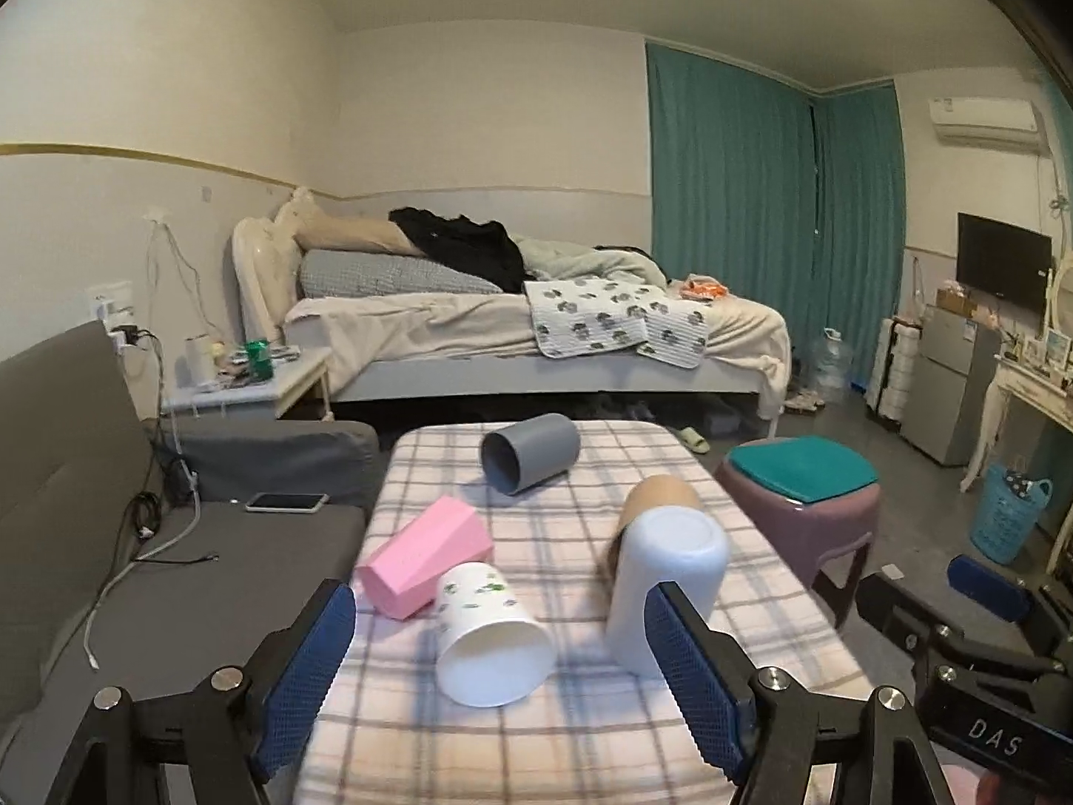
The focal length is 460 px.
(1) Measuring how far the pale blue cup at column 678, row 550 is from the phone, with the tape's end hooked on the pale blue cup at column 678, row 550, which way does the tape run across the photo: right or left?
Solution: Left.
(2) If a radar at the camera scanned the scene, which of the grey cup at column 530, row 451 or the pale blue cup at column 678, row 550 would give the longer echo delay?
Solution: The grey cup.
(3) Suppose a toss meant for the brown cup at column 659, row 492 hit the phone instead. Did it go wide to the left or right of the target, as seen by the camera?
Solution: Left.
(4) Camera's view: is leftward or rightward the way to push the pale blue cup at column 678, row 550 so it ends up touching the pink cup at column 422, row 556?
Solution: Leftward.
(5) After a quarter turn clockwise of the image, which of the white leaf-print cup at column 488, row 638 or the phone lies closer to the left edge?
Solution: The white leaf-print cup.
